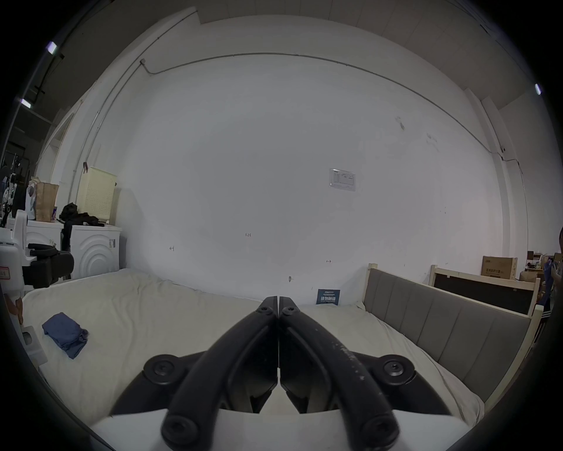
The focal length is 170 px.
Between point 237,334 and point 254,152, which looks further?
point 254,152

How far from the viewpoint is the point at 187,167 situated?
1.213 m

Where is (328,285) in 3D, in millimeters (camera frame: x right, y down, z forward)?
(351, 444, 1169)

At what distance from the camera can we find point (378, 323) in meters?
0.732

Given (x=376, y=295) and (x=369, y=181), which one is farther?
(x=369, y=181)

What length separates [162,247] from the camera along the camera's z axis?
1167mm

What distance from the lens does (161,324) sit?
0.532 m

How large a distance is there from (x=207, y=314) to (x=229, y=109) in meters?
1.624

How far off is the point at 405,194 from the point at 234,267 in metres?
1.589

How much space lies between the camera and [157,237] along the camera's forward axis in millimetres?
1173

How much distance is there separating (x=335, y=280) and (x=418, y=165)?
1.428 m

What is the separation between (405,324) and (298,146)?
1.381 metres

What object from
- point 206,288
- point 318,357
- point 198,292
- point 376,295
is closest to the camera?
point 318,357

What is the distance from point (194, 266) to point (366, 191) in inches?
58.84

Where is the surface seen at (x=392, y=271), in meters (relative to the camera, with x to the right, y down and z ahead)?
(0.944, 0.388, 1.181)

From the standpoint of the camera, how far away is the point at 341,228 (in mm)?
1201

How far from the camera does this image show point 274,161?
1.225 meters

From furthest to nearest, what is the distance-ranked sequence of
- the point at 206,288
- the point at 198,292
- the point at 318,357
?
the point at 206,288 → the point at 198,292 → the point at 318,357

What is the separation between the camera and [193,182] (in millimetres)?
1206

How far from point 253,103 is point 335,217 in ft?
4.137

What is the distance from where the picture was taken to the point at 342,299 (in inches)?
45.67

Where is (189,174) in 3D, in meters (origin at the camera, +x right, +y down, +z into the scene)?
(-0.765, -0.428, 1.210)

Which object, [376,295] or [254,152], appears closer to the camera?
[376,295]
